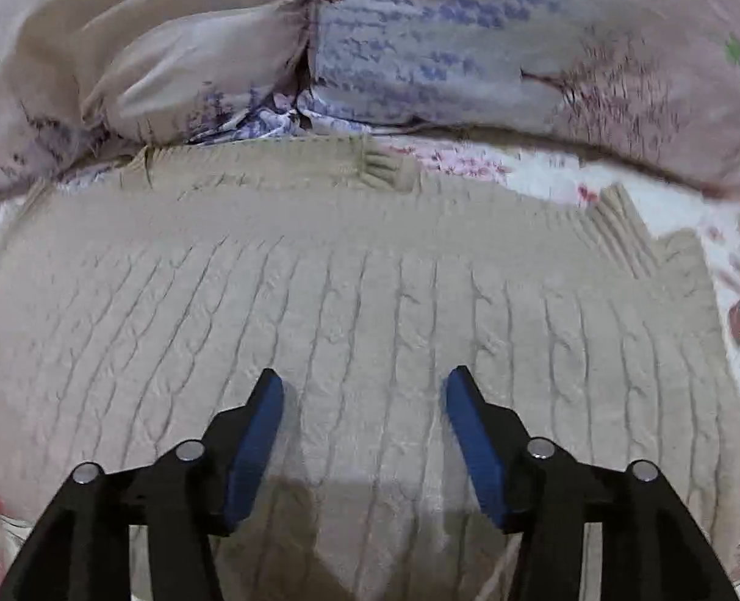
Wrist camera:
What distance separates the spot at pixel 445,316 from the spot at pixel 65,464 (centimeters)? Roughly 15.7 cm
Between the spot at pixel 65,464 and the spot at pixel 366,32, which is further from where the shot was taken? The spot at pixel 366,32
In this picture, how far from the camera is the spot at pixel 283,329 (centimeters)? Roughly 13.7 cm
How do the spot at pixel 328,287 and the spot at pixel 670,432 compare, which is closer to the camera? The spot at pixel 670,432
Check whether the distance from the camera to the spot at pixel 445,316 exceeds 25 cm. Nope
From the camera, how far is the spot at pixel 149,356 (centimeters)? Roughly 12.8 cm
